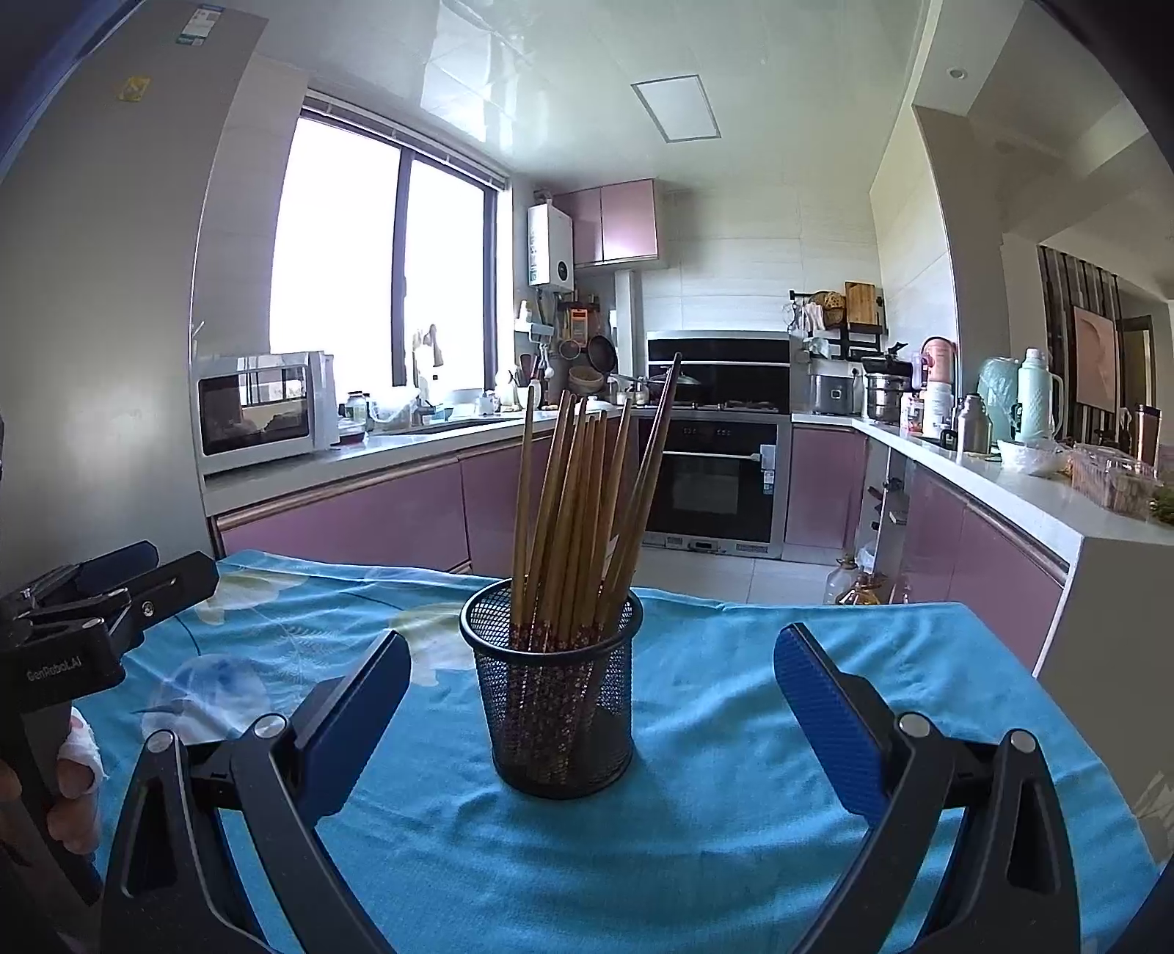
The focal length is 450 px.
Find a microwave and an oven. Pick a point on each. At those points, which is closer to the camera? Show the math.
Microwave: at (258, 409), depth ≈ 79.8 cm
Oven: at (723, 481), depth ≈ 232.3 cm
Depths: 79.8 < 232.3
Closer: microwave
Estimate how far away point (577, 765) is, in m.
0.201
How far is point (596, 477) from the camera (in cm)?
26.8
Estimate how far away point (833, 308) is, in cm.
224.5
